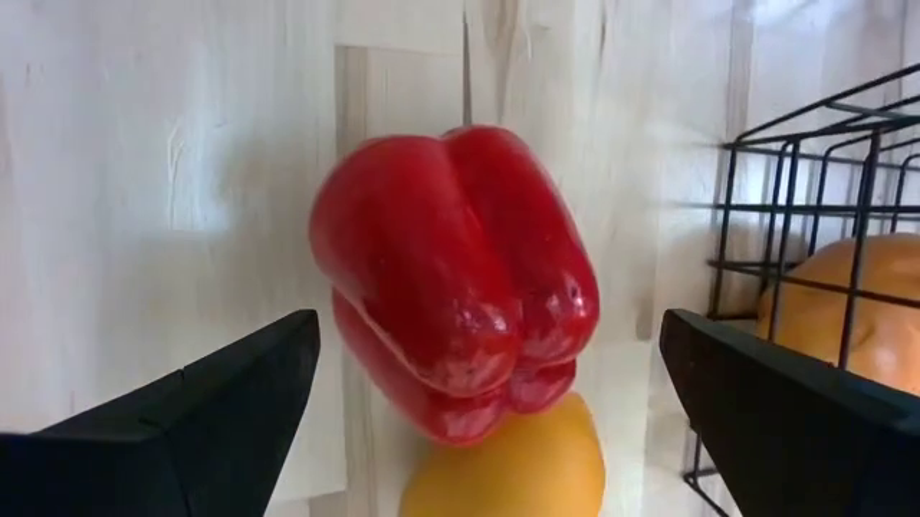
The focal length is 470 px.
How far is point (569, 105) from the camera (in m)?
0.177
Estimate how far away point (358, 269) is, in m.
0.104
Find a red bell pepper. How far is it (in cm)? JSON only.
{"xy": [457, 280], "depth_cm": 9.3}
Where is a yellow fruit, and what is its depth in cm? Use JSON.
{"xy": [503, 467], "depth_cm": 13.3}
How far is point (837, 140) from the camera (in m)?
0.222
